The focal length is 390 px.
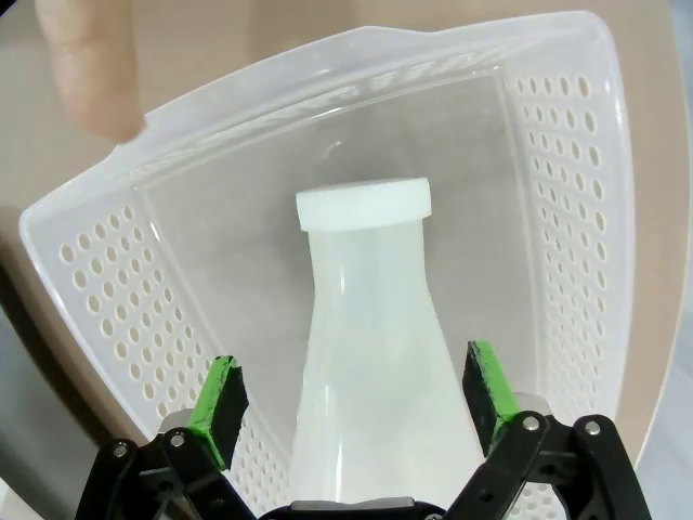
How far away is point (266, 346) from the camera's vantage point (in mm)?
218

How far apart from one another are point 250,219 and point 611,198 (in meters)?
0.156

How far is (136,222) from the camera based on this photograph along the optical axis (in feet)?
0.589

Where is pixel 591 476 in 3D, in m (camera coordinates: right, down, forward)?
(0.057, 0.048, 0.070)

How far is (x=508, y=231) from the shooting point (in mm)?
186

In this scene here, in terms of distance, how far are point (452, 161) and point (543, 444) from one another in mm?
130

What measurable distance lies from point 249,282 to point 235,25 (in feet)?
0.420

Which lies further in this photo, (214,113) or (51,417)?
(51,417)

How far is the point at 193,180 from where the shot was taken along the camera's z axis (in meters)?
0.179

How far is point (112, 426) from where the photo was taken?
0.856ft

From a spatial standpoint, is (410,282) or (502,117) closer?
(410,282)

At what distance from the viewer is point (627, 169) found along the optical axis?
0.324 ft

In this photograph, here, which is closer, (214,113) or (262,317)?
(214,113)

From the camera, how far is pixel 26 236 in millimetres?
111

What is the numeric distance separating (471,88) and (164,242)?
0.559 feet

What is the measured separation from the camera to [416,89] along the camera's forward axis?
0.160 metres

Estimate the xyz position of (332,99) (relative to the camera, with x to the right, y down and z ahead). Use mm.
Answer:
(-6, -74, 160)
